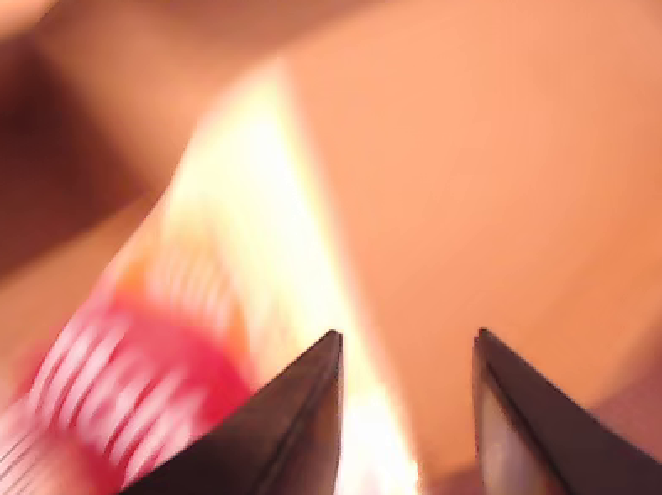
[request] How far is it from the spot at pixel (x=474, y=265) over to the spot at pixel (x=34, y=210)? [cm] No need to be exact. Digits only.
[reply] 16
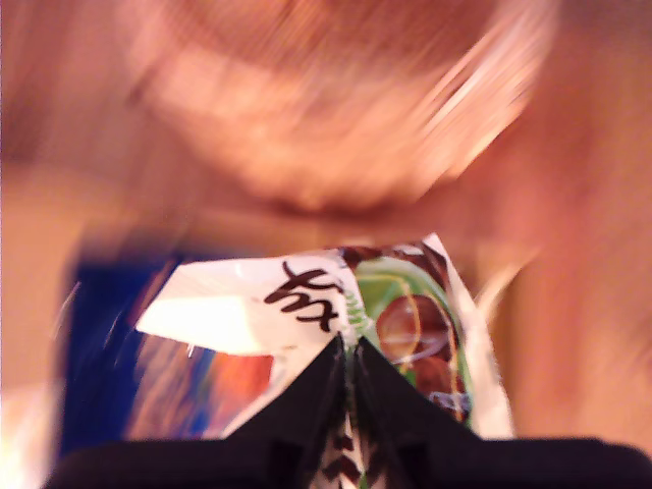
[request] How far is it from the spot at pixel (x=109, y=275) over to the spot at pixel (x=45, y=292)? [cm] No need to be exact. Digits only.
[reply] 5
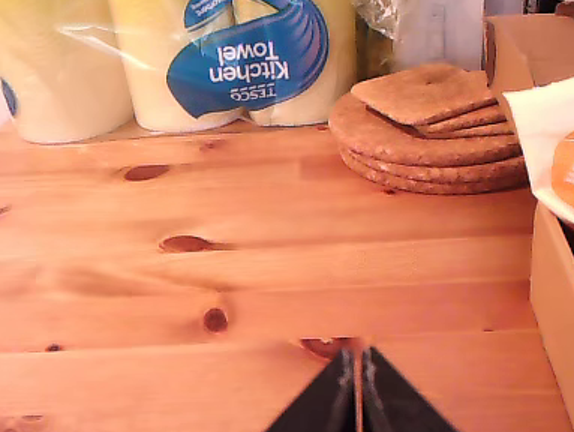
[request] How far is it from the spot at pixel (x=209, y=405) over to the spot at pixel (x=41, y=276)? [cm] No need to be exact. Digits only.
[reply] 20
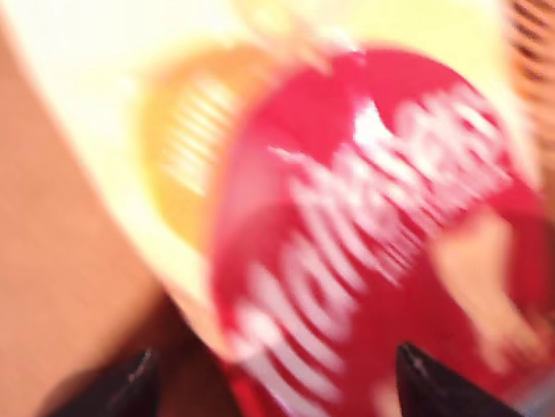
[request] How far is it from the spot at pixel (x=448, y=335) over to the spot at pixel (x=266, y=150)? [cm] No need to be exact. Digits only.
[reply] 7
